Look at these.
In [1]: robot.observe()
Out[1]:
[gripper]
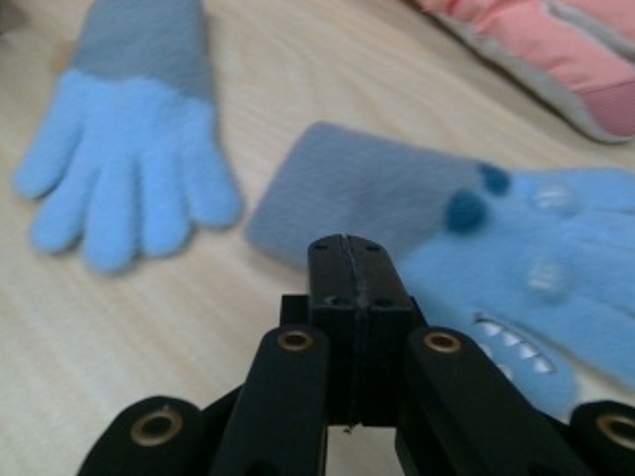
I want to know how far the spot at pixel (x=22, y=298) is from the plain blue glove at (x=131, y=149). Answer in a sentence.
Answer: The Euclidean distance from the spot at pixel (x=22, y=298) to the plain blue glove at (x=131, y=149) measures 64 mm.
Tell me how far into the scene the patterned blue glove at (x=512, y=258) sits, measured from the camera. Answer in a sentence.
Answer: The camera is separated from the patterned blue glove at (x=512, y=258) by 135 mm.
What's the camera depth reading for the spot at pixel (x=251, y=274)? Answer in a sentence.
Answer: The spot at pixel (x=251, y=274) sits 145 mm from the camera.
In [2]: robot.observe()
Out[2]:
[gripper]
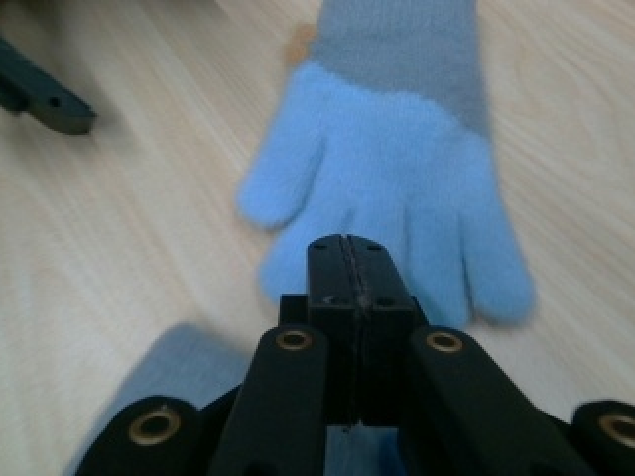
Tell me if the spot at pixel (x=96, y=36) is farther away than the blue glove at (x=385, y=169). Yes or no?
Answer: Yes
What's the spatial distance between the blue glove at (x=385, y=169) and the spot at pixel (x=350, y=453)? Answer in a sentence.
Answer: In the real scene, the blue glove at (x=385, y=169) and the spot at pixel (x=350, y=453) are separated by 79 mm, point to point.
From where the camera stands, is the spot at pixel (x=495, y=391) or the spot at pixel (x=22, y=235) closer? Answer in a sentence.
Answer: Looking at the spot at pixel (x=495, y=391) and the spot at pixel (x=22, y=235), what sits nearer the lens is the spot at pixel (x=495, y=391).
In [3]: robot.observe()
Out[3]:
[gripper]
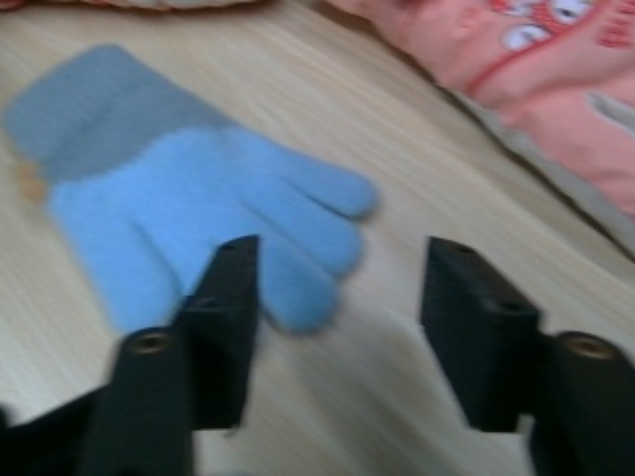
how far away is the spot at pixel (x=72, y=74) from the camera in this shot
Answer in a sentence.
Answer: The z-distance from the camera to the spot at pixel (x=72, y=74) is 155 mm.
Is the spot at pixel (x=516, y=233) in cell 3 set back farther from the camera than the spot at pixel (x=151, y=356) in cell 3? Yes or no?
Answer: Yes
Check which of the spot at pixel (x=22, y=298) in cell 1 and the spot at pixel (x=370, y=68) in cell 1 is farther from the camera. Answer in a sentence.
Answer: In terms of distance to the camera, between the spot at pixel (x=22, y=298) in cell 1 and the spot at pixel (x=370, y=68) in cell 1 the larger belongs to the spot at pixel (x=370, y=68) in cell 1.
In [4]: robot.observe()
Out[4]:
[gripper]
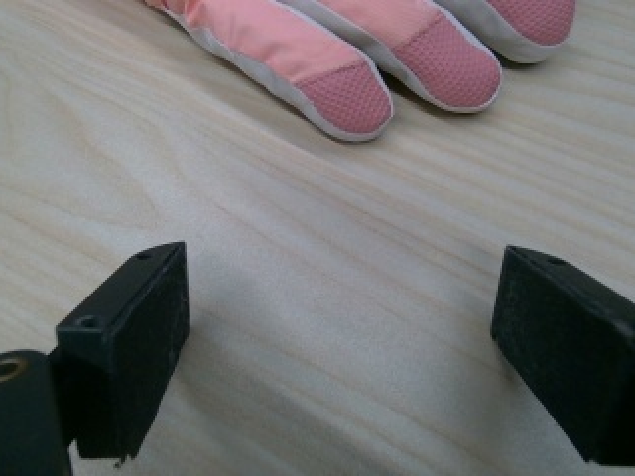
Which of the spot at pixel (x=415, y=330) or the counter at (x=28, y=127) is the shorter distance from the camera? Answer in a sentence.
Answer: Depth-wise, of the spot at pixel (x=415, y=330) and the counter at (x=28, y=127), the nearer is the spot at pixel (x=415, y=330).
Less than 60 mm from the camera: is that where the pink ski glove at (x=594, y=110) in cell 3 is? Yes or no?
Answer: No
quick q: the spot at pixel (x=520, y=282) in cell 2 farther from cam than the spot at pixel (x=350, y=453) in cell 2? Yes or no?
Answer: Yes
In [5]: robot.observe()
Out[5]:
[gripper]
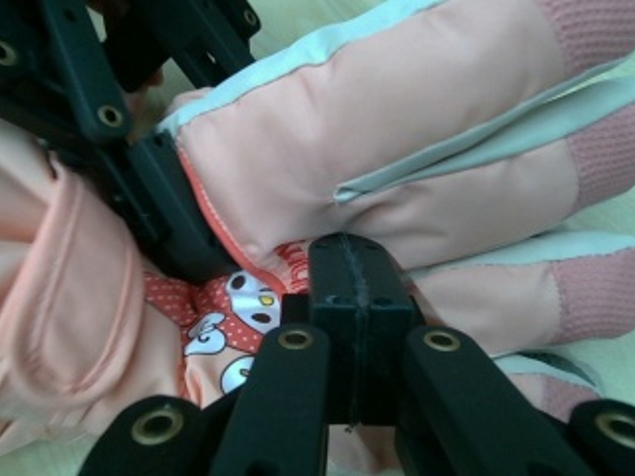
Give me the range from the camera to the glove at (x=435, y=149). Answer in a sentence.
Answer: Judging by eye, the glove at (x=435, y=149) is 93 mm from the camera.
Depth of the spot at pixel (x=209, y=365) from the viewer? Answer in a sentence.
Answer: Seen from the camera, the spot at pixel (x=209, y=365) lies at a depth of 96 mm.
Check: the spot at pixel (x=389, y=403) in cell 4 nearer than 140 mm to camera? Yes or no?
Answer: Yes
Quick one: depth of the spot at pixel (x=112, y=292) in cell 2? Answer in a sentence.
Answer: The camera sees the spot at pixel (x=112, y=292) in cell 2 at a depth of 129 mm.
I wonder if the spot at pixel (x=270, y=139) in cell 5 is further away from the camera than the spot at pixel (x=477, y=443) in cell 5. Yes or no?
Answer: Yes
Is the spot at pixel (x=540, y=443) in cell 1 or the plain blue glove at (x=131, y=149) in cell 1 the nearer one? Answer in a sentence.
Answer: Of the spot at pixel (x=540, y=443) in cell 1 and the plain blue glove at (x=131, y=149) in cell 1, the camera is closer to the spot at pixel (x=540, y=443) in cell 1.
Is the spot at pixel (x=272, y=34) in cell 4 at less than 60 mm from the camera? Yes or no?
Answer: No
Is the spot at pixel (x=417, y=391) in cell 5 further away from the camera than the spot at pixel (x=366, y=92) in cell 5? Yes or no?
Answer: No
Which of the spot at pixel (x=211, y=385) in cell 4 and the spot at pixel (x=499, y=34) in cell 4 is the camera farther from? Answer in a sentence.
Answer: Comparing the spot at pixel (x=499, y=34) in cell 4 and the spot at pixel (x=211, y=385) in cell 4, the more distant object is the spot at pixel (x=499, y=34) in cell 4.
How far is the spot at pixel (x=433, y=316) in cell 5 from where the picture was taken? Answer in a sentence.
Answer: The distance from the camera to the spot at pixel (x=433, y=316) in cell 5 is 92 mm.
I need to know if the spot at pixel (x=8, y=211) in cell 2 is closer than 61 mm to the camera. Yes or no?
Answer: No
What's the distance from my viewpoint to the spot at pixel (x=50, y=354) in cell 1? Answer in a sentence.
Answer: The camera sees the spot at pixel (x=50, y=354) in cell 1 at a depth of 134 mm.
